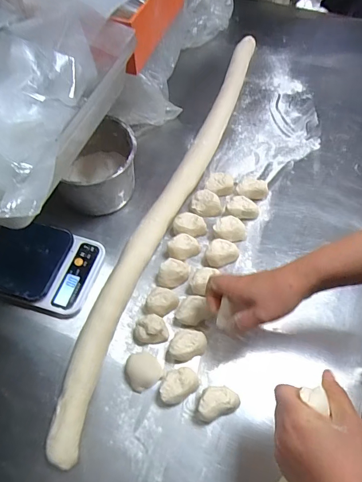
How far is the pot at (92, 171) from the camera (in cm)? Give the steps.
Endpoints: (132, 129), (77, 210)
Actual size ≈ 17.4 cm
Size in the image = √((132 − 77)² + (210 − 129)²) = 98 px
Focal length ≈ 370 px
Depth = focal length × actual size ÷ size in the image = 370 × 17.4 ÷ 98 = 65.7 cm
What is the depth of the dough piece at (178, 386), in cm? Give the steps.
Endpoints: (159, 386), (198, 386)
Actual size ≈ 5.4 cm
Size in the image = 198 − 159 = 39 px
Depth = focal length × actual size ÷ size in the image = 370 × 5.4 ÷ 39 = 51.2 cm
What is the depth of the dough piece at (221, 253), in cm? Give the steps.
Endpoints: (204, 253), (239, 253)
Actual size ≈ 5.8 cm
Size in the image = 239 − 204 = 35 px
Depth = focal length × actual size ÷ size in the image = 370 × 5.8 ÷ 35 = 61.3 cm
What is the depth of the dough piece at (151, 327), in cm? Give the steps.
Endpoints: (133, 330), (168, 331)
Actual size ≈ 5.3 cm
Size in the image = √((168 − 133)² + (331 − 330)²) = 35 px
Depth = focal length × actual size ÷ size in the image = 370 × 5.3 ÷ 35 = 56.0 cm
